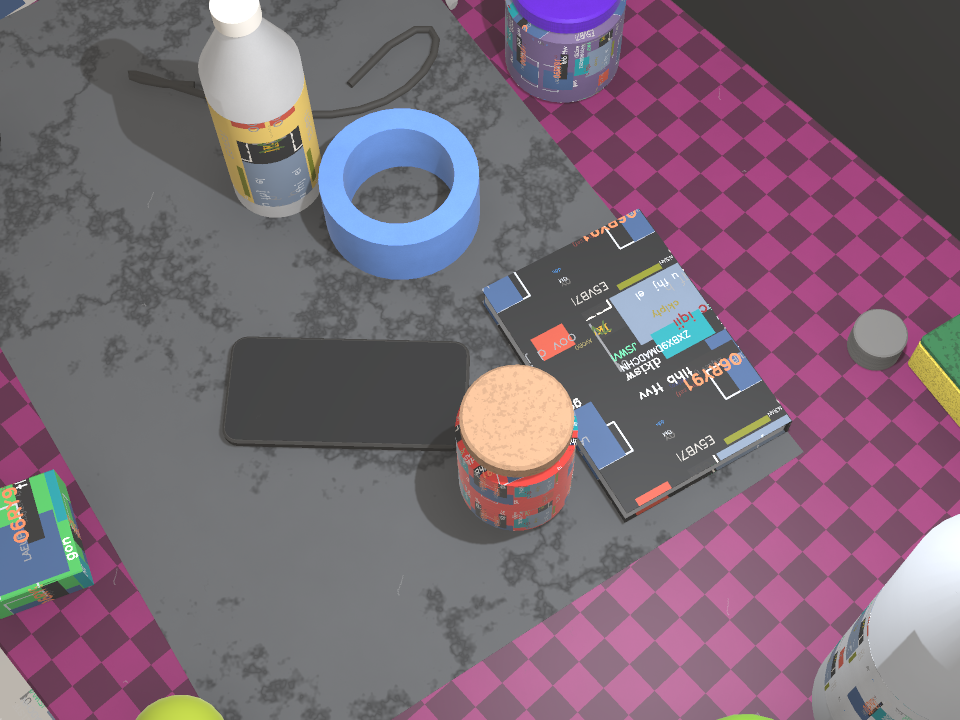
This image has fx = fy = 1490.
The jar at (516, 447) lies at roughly 861 millimetres from the camera.
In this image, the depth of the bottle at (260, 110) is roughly 936 millimetres.
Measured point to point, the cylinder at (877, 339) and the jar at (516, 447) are 277 millimetres apart.
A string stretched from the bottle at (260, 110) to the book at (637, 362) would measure 293 millimetres.
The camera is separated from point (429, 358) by 996 millimetres.
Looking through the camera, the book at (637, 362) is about 981 millimetres away.
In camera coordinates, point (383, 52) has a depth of 1107 millimetres.
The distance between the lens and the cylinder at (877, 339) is 981 millimetres.
